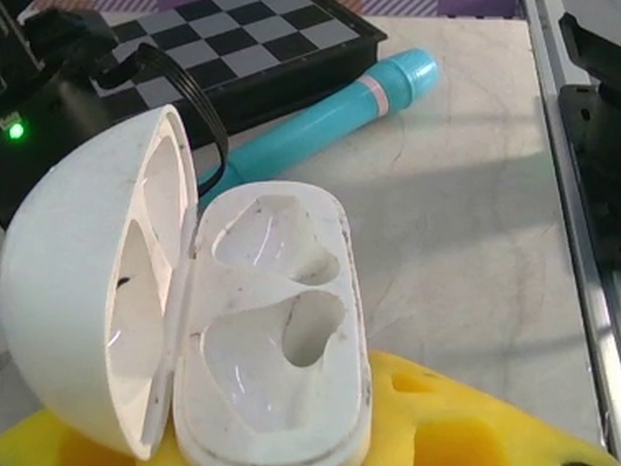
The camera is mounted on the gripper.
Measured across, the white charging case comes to 0.041 m.
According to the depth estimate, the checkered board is 0.589 m from the camera.
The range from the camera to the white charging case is 0.070 m.
